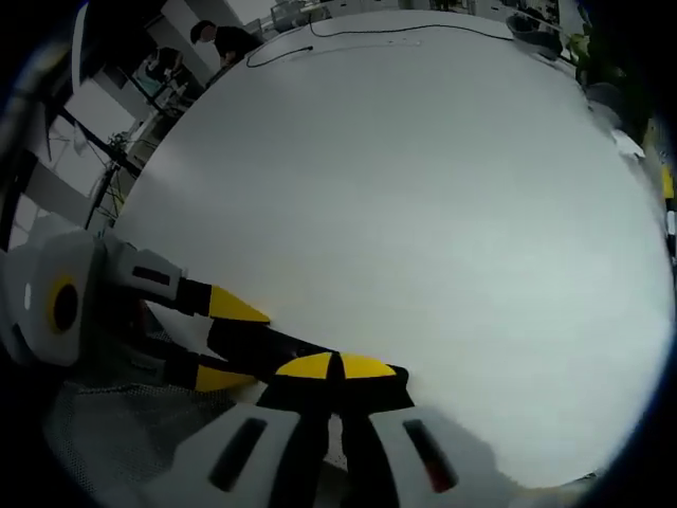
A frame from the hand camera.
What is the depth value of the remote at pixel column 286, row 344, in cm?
The remote at pixel column 286, row 344 sits about 13.7 centimeters away.
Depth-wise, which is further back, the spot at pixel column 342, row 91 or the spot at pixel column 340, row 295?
Looks like the spot at pixel column 342, row 91.
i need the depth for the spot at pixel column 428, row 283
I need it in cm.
Maybe 13.1 centimeters.
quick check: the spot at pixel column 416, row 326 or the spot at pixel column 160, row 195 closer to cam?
The spot at pixel column 416, row 326 is closest.
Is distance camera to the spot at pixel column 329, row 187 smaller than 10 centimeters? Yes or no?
No.
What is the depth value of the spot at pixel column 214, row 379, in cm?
Estimated at 11.6 centimeters.
